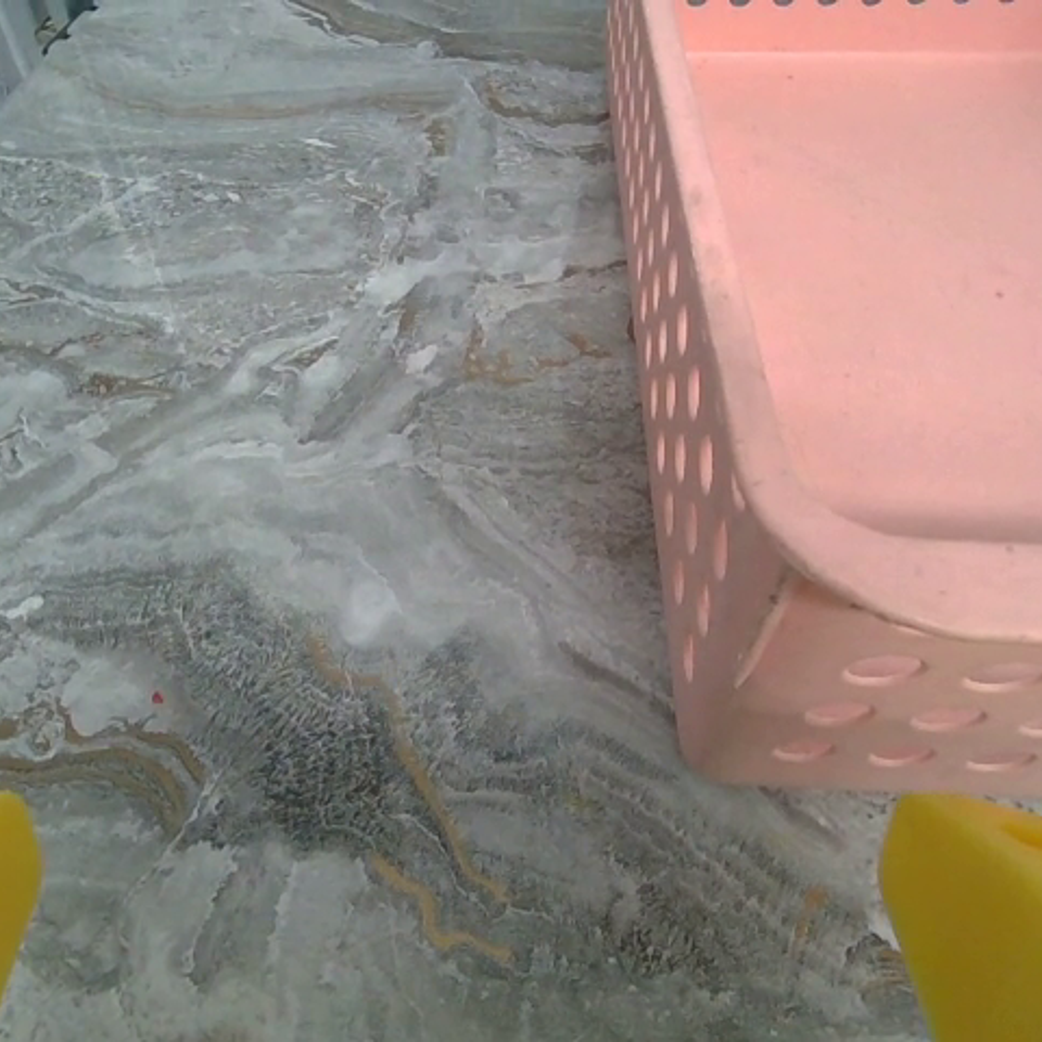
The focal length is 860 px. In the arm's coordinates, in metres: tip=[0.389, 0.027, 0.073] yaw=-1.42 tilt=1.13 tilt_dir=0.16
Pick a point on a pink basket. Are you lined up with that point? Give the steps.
Pink basket: at (780, 654)
Where the gripper would land if lowered vertically: (463, 958)
Gap right in the image ≈ 0.040 m
Gap up in the image ≈ 0.022 m
Image right, in the arm's axes = (cos(yaw), sin(yaw)) = (cos(-1.42), sin(-1.42)) = (0.150, -0.989)
Image up, in the arm's axes = (-sin(yaw), cos(yaw)) = (0.989, 0.150)
Move = gap right * image right + gap up * image up = 0.040 * (0.150, -0.989) + 0.022 * (0.989, 0.150) = (0.028, -0.036) m
Goal = tip + move = (0.389, 0.027) + (0.028, -0.036) = (0.417, -0.009) m
Distance to move = sqrt(0.028^2 + (-0.036)^2) = 0.046 m
Lined up (within 0.02 m)? 0.046 >= 0.02, so no
